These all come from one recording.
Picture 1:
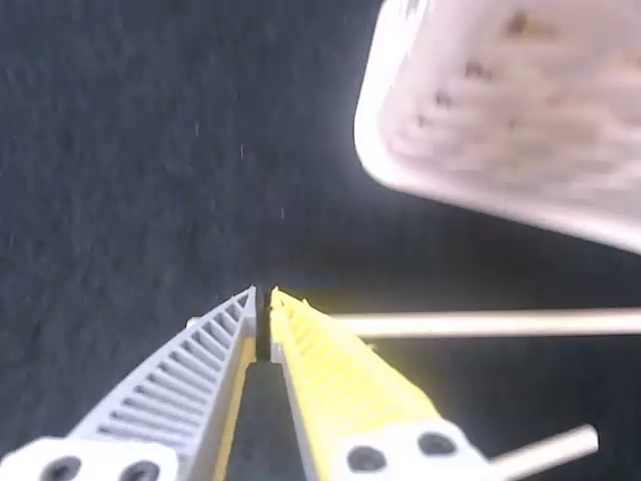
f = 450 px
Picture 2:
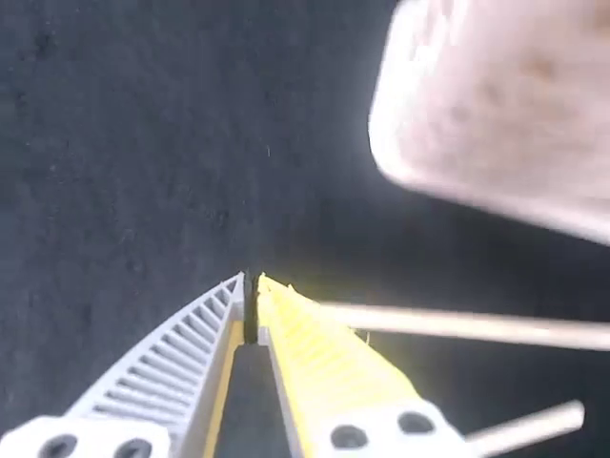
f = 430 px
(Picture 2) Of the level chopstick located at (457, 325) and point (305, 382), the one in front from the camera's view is point (305, 382).
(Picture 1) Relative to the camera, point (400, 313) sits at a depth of 0.16 metres.
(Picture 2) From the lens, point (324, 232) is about 0.17 metres away.
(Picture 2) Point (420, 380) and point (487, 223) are 0.07 metres apart.
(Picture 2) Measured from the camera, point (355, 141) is 0.17 metres away.
